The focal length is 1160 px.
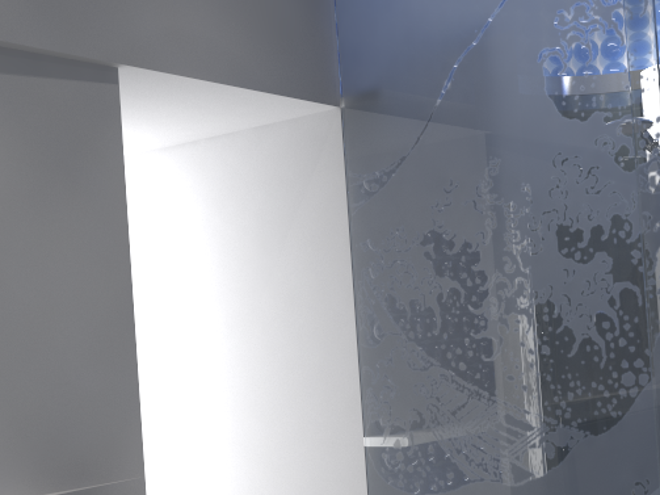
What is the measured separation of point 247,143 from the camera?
418 centimetres

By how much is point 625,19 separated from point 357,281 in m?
1.19

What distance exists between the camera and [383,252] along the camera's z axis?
3.76 m

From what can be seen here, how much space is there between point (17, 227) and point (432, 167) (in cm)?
136

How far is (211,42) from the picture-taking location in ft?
11.3

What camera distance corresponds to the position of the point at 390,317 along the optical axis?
374 centimetres

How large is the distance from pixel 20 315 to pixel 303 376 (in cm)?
137

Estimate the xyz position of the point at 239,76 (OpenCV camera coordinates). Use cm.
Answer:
(-27, -51, 352)

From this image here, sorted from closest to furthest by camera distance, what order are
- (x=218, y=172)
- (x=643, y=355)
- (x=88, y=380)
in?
1. (x=88, y=380)
2. (x=643, y=355)
3. (x=218, y=172)

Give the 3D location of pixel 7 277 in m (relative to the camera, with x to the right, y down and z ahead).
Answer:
(-0.78, 0.07, 2.82)

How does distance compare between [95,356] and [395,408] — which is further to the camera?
[395,408]

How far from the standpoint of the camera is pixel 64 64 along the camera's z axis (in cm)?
303

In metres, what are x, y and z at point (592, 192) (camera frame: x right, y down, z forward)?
(0.74, -0.16, 3.30)

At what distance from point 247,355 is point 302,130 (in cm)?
82

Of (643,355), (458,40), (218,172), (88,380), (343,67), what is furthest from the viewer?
(218,172)

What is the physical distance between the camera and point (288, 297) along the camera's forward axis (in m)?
4.05

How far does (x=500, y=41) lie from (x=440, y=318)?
2.81 ft

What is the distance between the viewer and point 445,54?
3628mm

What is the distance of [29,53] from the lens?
9.67 ft

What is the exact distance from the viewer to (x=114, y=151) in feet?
10.3

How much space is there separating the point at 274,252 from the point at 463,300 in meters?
0.81

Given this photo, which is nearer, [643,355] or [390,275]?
[643,355]

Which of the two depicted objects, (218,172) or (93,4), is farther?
(218,172)
